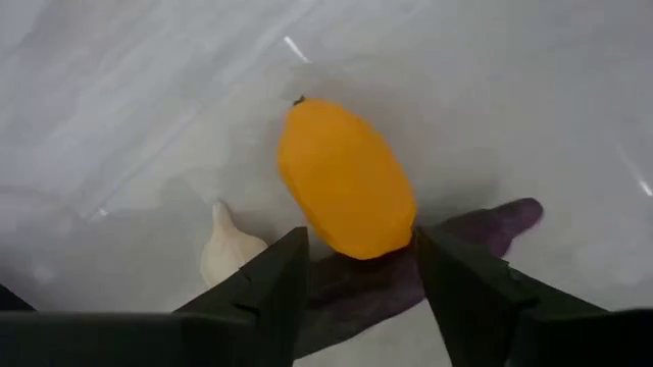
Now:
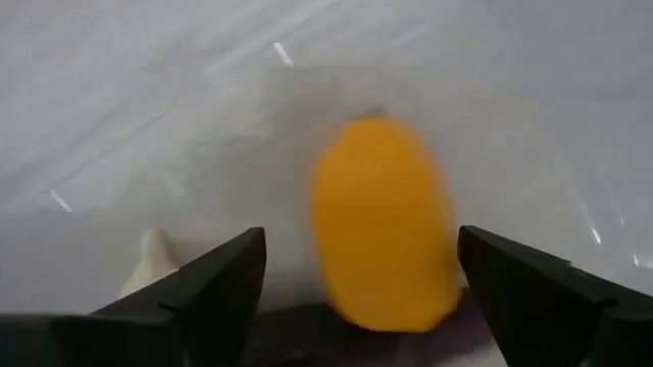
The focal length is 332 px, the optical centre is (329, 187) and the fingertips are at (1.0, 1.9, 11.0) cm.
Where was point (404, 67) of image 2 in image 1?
[396, 48]
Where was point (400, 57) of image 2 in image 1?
[391, 40]
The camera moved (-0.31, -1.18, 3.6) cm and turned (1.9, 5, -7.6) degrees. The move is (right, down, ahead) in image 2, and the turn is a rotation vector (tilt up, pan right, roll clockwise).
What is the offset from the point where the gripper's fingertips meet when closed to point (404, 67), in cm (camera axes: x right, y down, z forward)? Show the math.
In image 1: (396, 48)
Lens distortion: small
With the camera's turn undone = (396, 48) rotated by (-1.9, -5, 7.6) degrees = (382, 71)
Disparity in x = 382 - 404 = -22 px
Pixels from centre = 382 - 329 = 53 px
Depth = (focal length * move right - pixels from centre * move ahead) / disparity = (332 * (-0.31) - 53 * 3.6) / (-22) = (-102.92 - 190.8) / (-22) = -293.72 / (-22) = 13.4 cm
Right of the camera = (x - centre x) * depth / focal length = (404 - 329) * 13.4 / 332 = 3.0 cm
Down from the camera = (y - centre y) * depth / focal length = (67 - 187) * 13.4 / 332 = -4.8 cm
Offset = (right, down, depth) - fingertips = (3.0, -4.8, 13.4) - (1.0, 1.9, 11.0) = (2.0, -6.7, 2.4) cm
Would closing now pinch that exact spot? no
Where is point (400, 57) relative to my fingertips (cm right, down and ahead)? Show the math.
In image 1: (391, 40)
Lens distortion: small
With the camera's turn undone = (391, 40) rotated by (-1.9, -5, 7.6) degrees = (378, 62)
Disparity in x = 378 - 400 = -22 px
Pixels from centre = 378 - 329 = 49 px
Depth = (focal length * move right - pixels from centre * move ahead) / disparity = (332 * (-0.31) - 49 * 3.6) / (-22) = (-102.92 - 176.4) / (-22) = -279.32 / (-22) = 12.7 cm
Right of the camera = (x - centre x) * depth / focal length = (400 - 329) * 12.7 / 332 = 2.7 cm
Down from the camera = (y - centre y) * depth / focal length = (57 - 187) * 12.7 / 332 = -5.0 cm
Offset = (right, down, depth) - fingertips = (2.7, -5.0, 12.7) - (1.0, 1.9, 11.0) = (1.7, -6.9, 1.7) cm
Would closing now pinch that exact spot? no
